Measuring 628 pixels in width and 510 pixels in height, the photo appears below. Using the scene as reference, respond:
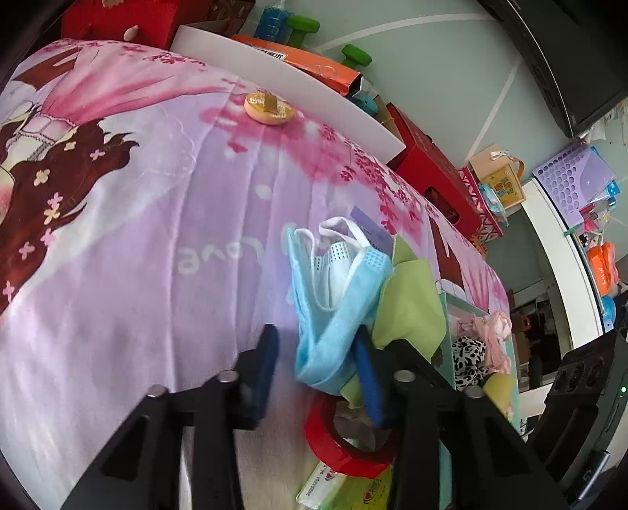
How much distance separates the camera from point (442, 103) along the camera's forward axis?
491 millimetres

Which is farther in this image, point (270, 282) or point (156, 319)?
point (270, 282)

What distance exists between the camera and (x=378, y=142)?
335mm

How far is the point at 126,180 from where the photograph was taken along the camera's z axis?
103mm

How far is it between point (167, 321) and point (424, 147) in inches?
20.97

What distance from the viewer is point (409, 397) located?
0.210 ft

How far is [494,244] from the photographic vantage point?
97.4 centimetres

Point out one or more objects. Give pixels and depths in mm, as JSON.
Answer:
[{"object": "pink blanket", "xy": [157, 235], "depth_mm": 107}, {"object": "blue mask", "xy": [333, 297], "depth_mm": 113}]

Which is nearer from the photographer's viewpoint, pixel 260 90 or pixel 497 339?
pixel 497 339

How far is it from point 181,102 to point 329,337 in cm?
22.2

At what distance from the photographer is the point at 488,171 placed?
0.553 m

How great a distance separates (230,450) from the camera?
1.90 inches

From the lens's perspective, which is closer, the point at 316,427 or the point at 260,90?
the point at 316,427

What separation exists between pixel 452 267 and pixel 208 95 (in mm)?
388

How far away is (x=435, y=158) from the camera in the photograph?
444mm

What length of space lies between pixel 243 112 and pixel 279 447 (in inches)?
10.51

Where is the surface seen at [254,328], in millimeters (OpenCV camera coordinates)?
(-31, 31, 121)

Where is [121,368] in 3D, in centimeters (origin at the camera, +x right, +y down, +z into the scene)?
(-8.2, 4.2, 7.3)
